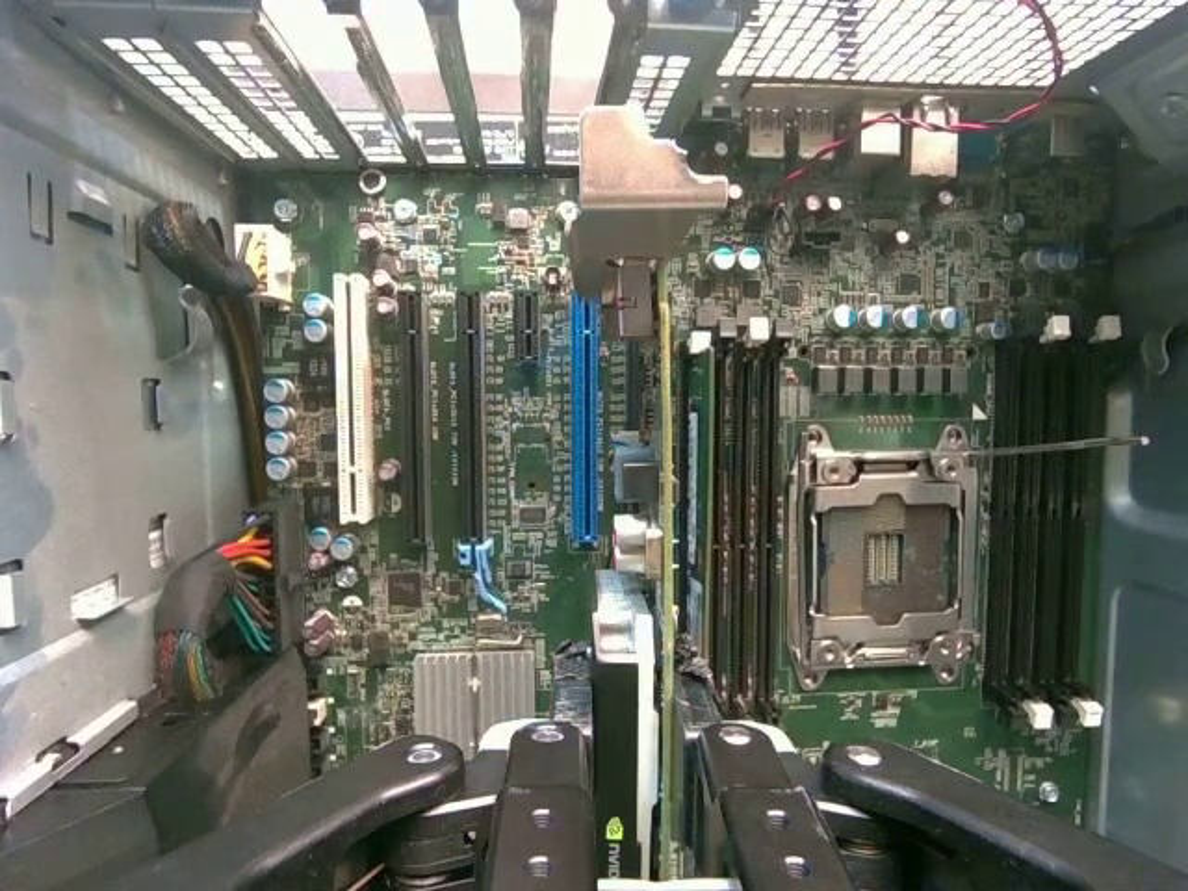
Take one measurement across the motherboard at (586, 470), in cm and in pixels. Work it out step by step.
Physical size ≈ 31.2 cm
Opposite edges: (269, 467), (1093, 476)
Apparent size = √((1093 - 269)² + (476 - 467)²) = 824 px
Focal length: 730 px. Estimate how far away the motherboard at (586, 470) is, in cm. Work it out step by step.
Distance = focal length × physical size / apparent size = 730 × 31.2 / 824 = 27.6 cm
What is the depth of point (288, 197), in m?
0.258
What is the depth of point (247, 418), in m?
0.257
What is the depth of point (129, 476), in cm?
19.1
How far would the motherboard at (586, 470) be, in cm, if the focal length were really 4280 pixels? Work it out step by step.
Distance = focal length × physical size / apparent size = 4280 × 31.2 / 824 = 162.1 cm
